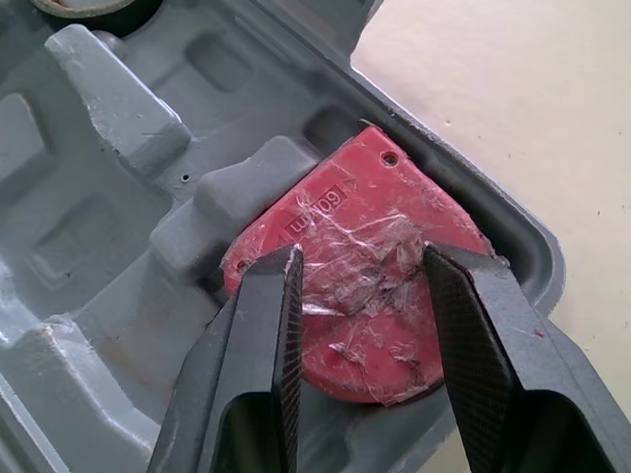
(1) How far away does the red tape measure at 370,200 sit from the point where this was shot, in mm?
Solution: It's about 109 mm away.
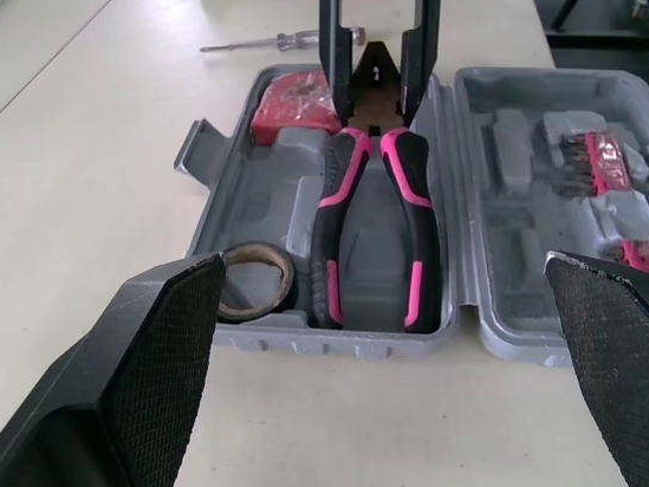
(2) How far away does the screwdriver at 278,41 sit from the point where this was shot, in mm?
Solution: It's about 359 mm away.
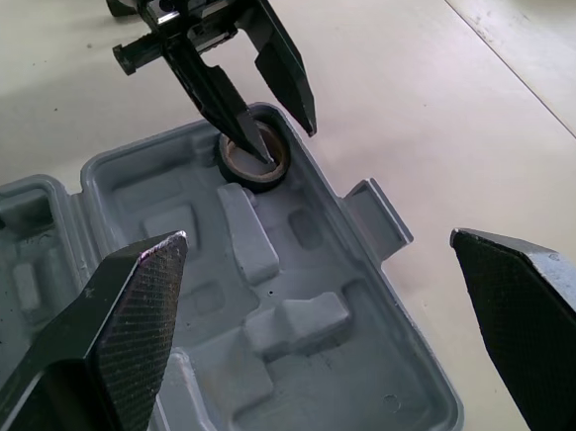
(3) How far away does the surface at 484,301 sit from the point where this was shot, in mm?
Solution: It's about 88 mm away.
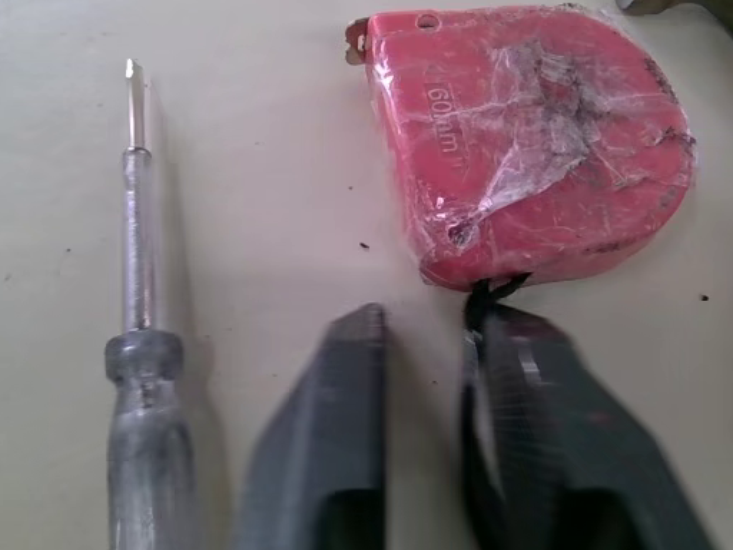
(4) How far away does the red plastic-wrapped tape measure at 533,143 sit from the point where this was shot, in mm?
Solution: It's about 99 mm away.
